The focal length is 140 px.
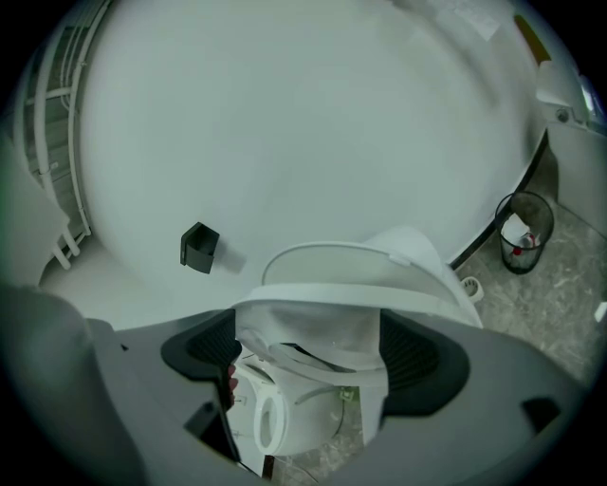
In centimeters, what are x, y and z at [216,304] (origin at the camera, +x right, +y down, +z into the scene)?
(-56.9, 41.0, 81.9)

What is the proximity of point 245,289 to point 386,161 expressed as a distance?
0.79 metres

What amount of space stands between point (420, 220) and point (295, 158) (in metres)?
0.45

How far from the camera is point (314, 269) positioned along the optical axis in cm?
19.8

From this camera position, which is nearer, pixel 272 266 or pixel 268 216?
pixel 272 266

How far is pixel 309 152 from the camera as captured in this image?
13.10 inches

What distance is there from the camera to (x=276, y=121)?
11.55 inches

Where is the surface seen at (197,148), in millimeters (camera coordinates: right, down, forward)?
(-318, -284, 329)

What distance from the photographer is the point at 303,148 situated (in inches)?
12.92

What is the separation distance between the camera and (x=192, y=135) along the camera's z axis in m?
0.30

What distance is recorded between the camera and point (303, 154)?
33.6 centimetres

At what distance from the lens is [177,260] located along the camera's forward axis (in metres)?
0.62

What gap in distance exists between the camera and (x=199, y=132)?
302 millimetres

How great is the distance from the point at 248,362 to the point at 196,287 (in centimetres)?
52.3

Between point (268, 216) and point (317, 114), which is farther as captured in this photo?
point (268, 216)

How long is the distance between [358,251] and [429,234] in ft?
1.59

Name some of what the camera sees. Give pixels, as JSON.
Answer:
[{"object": "seat", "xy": [312, 327]}]
